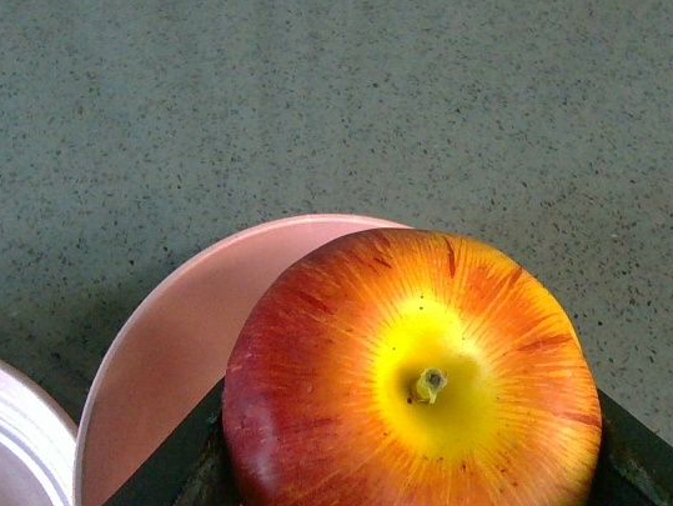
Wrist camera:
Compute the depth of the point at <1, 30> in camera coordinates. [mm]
Approximately 273 millimetres
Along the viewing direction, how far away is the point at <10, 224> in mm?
Approximately 212 millimetres
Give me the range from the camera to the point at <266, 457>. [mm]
Approximately 71 millimetres
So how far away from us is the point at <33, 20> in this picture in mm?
Approximately 279 millimetres
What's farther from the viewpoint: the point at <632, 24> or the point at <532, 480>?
The point at <632, 24>
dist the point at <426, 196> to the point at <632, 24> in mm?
Approximately 217 millimetres
